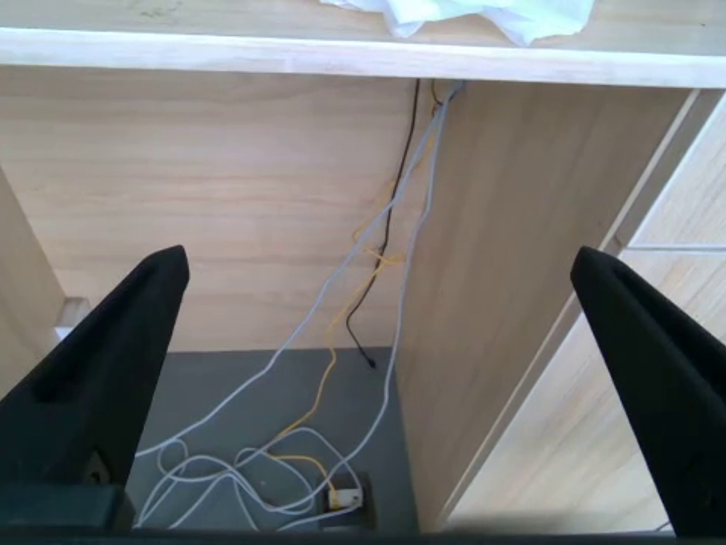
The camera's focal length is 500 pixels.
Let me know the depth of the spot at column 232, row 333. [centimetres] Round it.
Looks like 114 centimetres.
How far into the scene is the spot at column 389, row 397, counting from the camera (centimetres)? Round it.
Roughly 113 centimetres from the viewpoint.
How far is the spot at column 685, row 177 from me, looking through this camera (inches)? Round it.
About 15 inches from the camera.
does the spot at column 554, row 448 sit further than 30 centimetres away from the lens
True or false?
True
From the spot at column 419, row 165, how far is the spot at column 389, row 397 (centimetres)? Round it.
Looks like 54 centimetres.
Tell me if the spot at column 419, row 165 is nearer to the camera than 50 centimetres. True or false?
False
